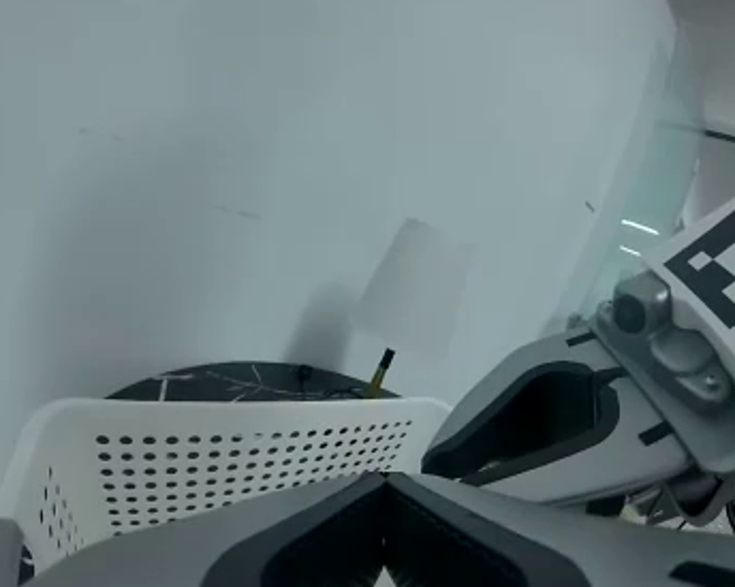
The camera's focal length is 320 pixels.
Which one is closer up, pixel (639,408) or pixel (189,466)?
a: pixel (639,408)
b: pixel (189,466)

a

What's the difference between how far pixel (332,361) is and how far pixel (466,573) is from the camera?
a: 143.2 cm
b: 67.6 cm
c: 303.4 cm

b

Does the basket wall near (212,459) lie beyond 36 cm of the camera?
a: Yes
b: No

b

